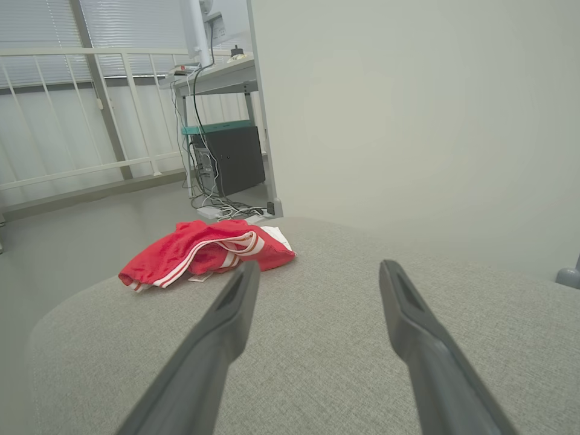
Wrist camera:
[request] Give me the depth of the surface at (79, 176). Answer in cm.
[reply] 257.6cm
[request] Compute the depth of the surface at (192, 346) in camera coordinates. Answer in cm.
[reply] 7.2cm
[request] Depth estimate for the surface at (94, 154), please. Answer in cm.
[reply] 261.9cm
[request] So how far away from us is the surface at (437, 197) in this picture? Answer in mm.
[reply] 729mm
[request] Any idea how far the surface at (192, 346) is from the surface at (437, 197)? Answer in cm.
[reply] 77.1cm
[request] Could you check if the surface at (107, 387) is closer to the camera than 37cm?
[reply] yes
